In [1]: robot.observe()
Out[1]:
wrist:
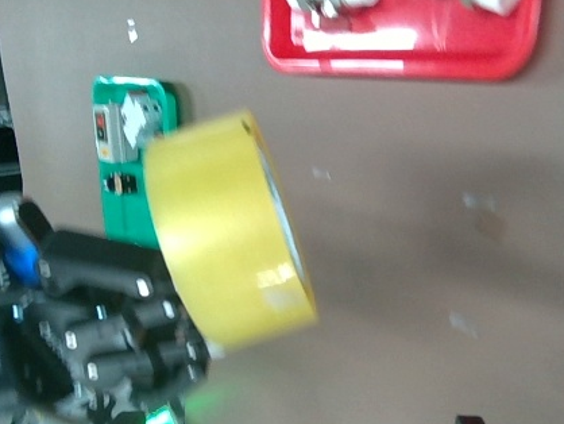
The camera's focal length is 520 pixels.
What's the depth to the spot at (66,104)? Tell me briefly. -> About 118.0 centimeters.
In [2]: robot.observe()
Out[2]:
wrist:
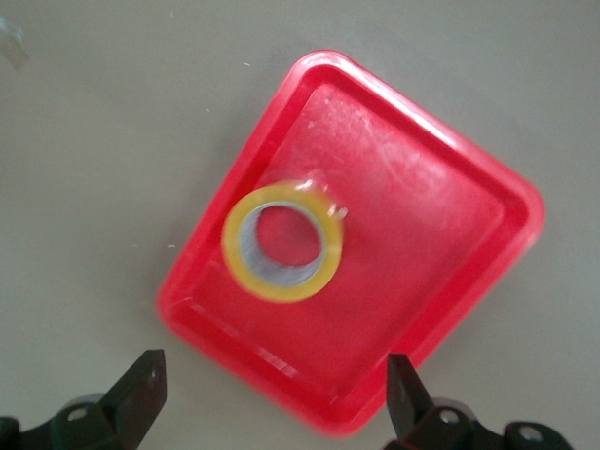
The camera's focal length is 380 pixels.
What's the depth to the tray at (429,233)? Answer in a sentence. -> It's 37.1 centimeters away.
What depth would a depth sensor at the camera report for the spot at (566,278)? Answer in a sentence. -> The depth is 36.0 centimeters.
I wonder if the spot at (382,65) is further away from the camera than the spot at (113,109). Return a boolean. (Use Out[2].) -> False
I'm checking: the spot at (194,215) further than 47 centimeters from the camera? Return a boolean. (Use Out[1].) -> False
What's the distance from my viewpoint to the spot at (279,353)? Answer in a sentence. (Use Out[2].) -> I'd estimate 43.1 centimeters.
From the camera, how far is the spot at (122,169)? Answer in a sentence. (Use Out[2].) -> The camera is 41.3 centimeters from the spot at (122,169).
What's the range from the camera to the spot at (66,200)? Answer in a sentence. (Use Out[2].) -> That's 43.3 centimeters.
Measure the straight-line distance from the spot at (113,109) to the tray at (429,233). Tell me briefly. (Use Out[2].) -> Roughly 35.1 centimeters.
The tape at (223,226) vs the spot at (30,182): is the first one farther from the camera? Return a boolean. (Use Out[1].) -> False
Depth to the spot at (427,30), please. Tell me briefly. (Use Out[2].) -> About 33.1 centimeters from the camera.
